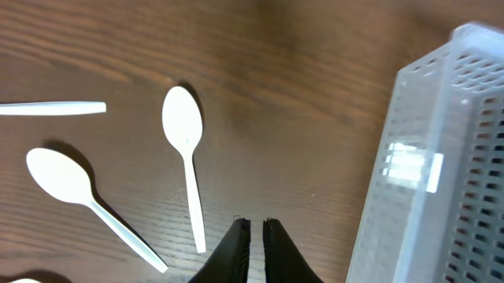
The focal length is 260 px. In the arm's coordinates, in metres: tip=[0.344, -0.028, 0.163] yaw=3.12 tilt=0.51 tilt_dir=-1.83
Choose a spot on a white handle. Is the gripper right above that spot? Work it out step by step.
White handle: at (58, 108)
Where the gripper would land: (231, 179)
Offset right in the picture ≈ -0.170 m
Offset up in the picture ≈ 0.068 m
Picture right, in the arm's axes = (cos(yaw), sin(yaw)) = (cos(3.12), sin(3.12)) = (-1.000, 0.022)
Picture up, in the arm's axes = (-sin(yaw), cos(yaw)) = (-0.022, -1.000)
Move = offset right × picture right + offset up × picture up = -0.170 × (-1.000, 0.022) + 0.068 × (-0.022, -1.000) = (0.169, -0.072) m
New position = tip + move = (0.344, -0.028) + (0.169, -0.072) = (0.513, -0.100) m
Length of the move = √(0.169² + (-0.072)²) = 0.184 m
Lined up (within 0.02 m)? 0.184 ≥ 0.02, so no
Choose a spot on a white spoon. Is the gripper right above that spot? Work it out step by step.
White spoon: at (58, 174)
Where the gripper would land: (231, 179)
Offset right in the picture ≈ -0.164 m
Offset up in the picture ≈ 0.005 m
Picture right, in the arm's axes = (cos(yaw), sin(yaw)) = (cos(3.12), sin(3.12)) = (-1.000, 0.022)
Picture up, in the arm's axes = (-sin(yaw), cos(yaw)) = (-0.022, -1.000)
Move = offset right × picture right + offset up × picture up = -0.164 × (-1.000, 0.022) + 0.005 × (-0.022, -1.000) = (0.164, -0.009) m
New position = tip + move = (0.344, -0.028) + (0.164, -0.009) = (0.508, -0.037) m
Length of the move = √(0.164² + (-0.009)²) = 0.164 m
Lined up (within 0.02 m)? 0.164 ≥ 0.02, so no
